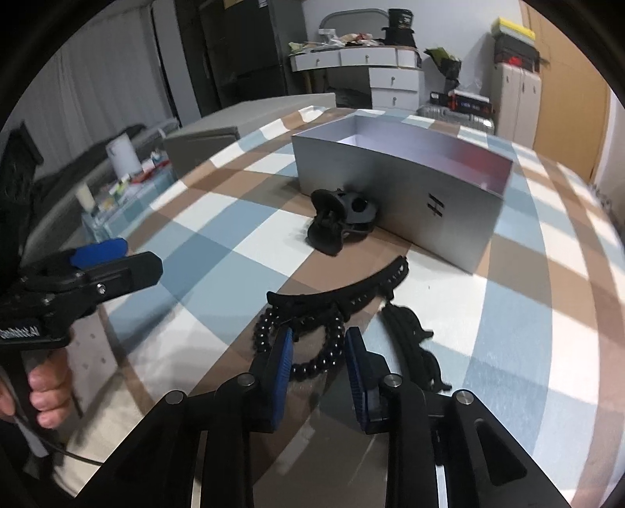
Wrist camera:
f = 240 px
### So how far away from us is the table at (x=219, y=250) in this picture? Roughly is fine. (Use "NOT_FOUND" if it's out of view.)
0.20 m

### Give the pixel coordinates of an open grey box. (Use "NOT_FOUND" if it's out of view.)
(x=399, y=184)

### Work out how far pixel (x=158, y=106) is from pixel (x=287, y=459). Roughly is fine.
3.57 m

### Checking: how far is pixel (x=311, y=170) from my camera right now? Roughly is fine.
0.21 m

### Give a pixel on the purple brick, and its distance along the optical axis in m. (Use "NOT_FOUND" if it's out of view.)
NOT_FOUND

